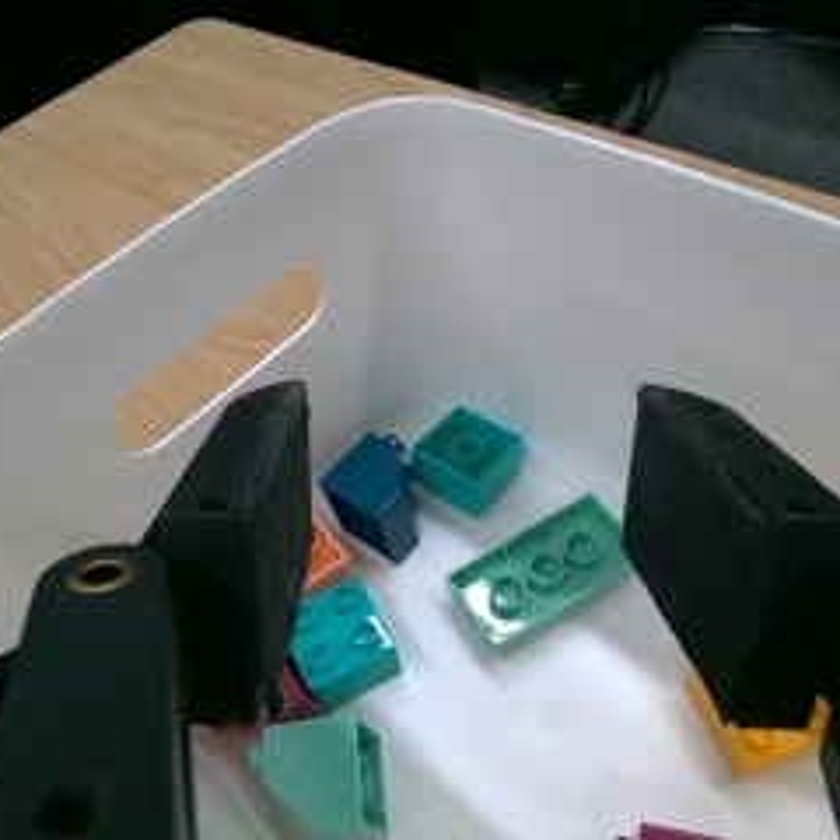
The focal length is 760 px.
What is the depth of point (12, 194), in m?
0.51
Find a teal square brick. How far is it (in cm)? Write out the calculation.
Pixel: (344, 652)
Endpoints: (315, 595), (363, 692)
Size in the image = sqrt((363 - 315)^2 + (692 - 595)^2) = 108 px
Real size: about 3.6 cm
Depth = focal length * real size / size in the image = 760 * 3.6 / 108 = 25.3 cm
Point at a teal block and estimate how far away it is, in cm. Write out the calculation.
Pixel: (547, 572)
Endpoints: (520, 533), (567, 615)
Size in the image = sqrt((567 - 520)^2 + (615 - 533)^2) = 95 px
Real size: about 3.4 cm
Depth = focal length * real size / size in the image = 760 * 3.4 / 95 = 27.2 cm
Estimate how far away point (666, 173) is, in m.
0.19
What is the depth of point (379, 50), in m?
1.15
